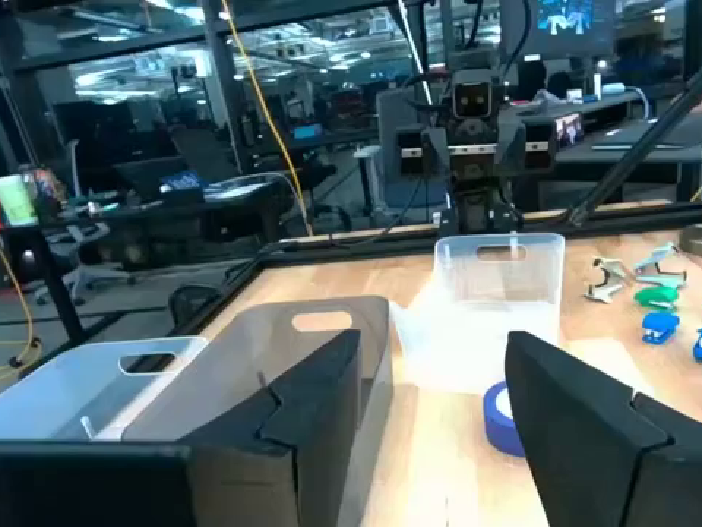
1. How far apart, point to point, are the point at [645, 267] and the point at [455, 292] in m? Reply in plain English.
Around 0.26 m, point to point.
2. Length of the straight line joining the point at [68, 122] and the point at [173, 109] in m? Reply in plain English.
Around 0.77 m, point to point.
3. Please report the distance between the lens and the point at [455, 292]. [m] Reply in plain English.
0.59 m from the camera.
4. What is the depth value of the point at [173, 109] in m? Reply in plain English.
3.60 m.
